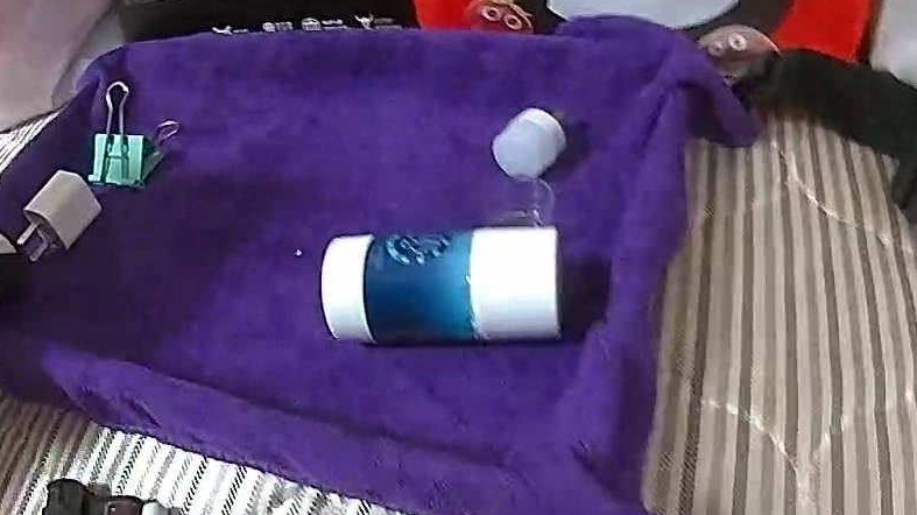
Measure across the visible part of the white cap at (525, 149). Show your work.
True size ≈ 3.0 cm
Edges: (503, 172), (556, 119)
Size in pixels = √((556 - 503)² + (172 - 119)²) = 75 px
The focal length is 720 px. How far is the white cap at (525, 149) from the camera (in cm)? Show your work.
Distance from the camera = focal length · true size / size in pixels = 720 · 3.0 / 75 = 28.8 cm
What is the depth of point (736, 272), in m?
0.257
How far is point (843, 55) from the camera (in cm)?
30.3
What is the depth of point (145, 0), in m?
0.365
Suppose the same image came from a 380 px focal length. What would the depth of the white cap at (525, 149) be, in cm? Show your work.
Distance from the camera = focal length · true size / size in pixels = 380 · 3.0 / 75 = 15.2 cm
